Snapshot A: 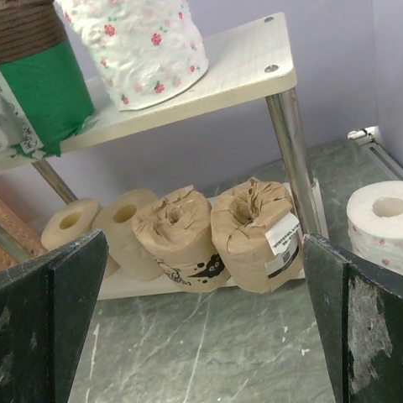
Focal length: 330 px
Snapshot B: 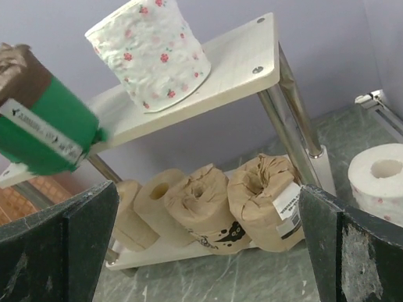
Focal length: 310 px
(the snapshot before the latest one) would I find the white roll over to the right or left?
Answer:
Right
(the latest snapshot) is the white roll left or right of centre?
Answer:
Right
